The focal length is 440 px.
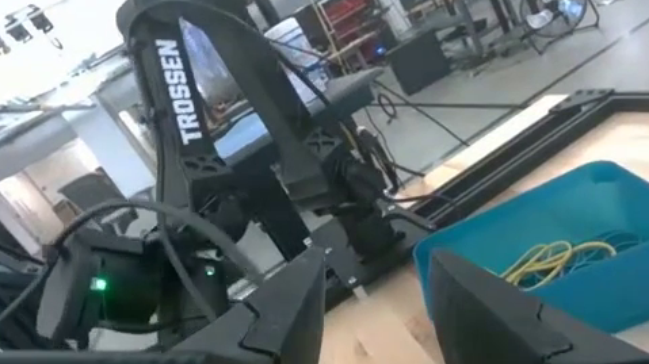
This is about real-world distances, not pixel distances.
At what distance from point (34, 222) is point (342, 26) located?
3.38 meters

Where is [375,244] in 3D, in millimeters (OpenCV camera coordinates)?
(61, 74, 520)

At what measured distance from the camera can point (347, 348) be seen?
0.44 meters

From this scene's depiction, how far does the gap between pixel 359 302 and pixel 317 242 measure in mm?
155

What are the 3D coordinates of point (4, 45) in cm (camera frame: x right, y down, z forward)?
(-259.1, -110.8, 362.6)

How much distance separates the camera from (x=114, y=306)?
309mm

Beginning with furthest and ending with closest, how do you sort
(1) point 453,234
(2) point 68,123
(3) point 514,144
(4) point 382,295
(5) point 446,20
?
(5) point 446,20, (2) point 68,123, (3) point 514,144, (4) point 382,295, (1) point 453,234

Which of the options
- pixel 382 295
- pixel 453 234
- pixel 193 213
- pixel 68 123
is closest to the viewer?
pixel 193 213

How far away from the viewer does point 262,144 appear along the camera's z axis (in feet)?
3.29

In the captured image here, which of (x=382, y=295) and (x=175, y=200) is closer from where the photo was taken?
(x=175, y=200)

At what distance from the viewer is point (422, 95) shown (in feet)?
15.42

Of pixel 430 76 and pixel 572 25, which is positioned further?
pixel 430 76

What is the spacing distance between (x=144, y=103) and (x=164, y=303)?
0.17m

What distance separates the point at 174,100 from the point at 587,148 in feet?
1.56

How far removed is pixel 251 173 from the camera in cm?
102.7

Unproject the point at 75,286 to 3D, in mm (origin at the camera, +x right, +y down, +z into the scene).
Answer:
(-164, 69, 291)

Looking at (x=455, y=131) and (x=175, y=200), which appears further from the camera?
(x=455, y=131)

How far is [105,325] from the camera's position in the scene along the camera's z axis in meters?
0.31

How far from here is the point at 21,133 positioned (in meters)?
3.74

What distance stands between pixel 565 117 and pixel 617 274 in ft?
1.27

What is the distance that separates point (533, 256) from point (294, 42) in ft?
3.47

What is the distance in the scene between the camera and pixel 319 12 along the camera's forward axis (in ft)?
14.54

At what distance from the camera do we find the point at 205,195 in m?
0.37
